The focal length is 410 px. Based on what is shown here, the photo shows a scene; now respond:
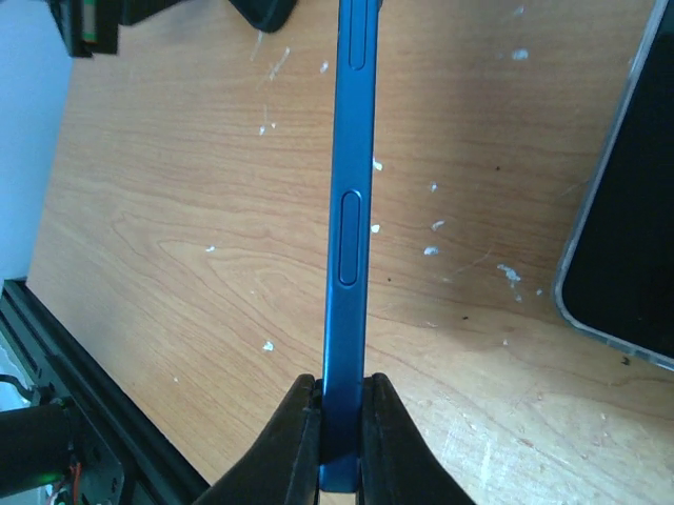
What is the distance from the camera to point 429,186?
0.18 meters

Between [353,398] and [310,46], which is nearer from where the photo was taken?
[353,398]

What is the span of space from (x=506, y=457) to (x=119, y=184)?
35.9 cm

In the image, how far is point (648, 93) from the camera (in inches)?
4.90

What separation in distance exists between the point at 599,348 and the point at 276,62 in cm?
22.2

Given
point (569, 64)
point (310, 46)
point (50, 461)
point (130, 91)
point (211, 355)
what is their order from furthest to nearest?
point (130, 91), point (50, 461), point (211, 355), point (310, 46), point (569, 64)

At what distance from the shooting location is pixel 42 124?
20.85 inches

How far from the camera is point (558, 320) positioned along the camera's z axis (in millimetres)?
142

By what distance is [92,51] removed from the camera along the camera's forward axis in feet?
0.85

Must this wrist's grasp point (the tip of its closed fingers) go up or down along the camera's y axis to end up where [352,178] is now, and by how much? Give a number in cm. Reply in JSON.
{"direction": "up", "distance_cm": 4.6}

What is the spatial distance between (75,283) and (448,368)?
1.259ft

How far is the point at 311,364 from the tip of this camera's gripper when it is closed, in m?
0.12

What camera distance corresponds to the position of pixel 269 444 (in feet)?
0.20

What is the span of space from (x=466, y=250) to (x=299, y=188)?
0.10 meters

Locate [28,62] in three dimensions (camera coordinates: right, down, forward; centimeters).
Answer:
(-38.0, -23.2, 50.4)

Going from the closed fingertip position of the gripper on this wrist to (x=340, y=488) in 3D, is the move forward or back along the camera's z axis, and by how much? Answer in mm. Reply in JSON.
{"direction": "back", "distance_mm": 20}

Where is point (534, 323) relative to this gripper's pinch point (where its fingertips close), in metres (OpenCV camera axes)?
(0.069, -0.007, 0.051)

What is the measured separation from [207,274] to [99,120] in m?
0.25

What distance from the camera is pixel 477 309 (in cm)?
15.9

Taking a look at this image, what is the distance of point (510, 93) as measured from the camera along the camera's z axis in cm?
16.0

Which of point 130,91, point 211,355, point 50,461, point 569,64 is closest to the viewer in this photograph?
point 569,64

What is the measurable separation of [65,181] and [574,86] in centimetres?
48.6

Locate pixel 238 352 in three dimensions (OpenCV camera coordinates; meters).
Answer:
(-0.058, 0.060, 0.242)

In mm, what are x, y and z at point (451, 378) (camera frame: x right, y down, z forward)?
(45, 51, 163)

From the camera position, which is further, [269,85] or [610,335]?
[269,85]

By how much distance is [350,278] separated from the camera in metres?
0.07

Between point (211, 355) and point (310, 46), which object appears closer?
point (310, 46)
